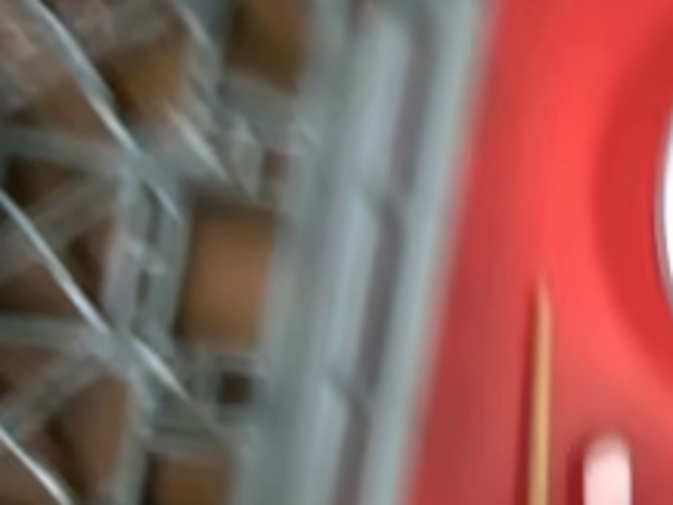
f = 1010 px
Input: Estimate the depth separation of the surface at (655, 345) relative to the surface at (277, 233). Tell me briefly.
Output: 5.8 cm farther.
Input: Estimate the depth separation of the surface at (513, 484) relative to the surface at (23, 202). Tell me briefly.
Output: 6.1 cm farther.
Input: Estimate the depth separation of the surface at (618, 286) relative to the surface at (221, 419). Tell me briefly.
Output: 6.0 cm farther.
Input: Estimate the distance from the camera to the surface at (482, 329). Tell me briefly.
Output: Somewhere near 36.6 cm.
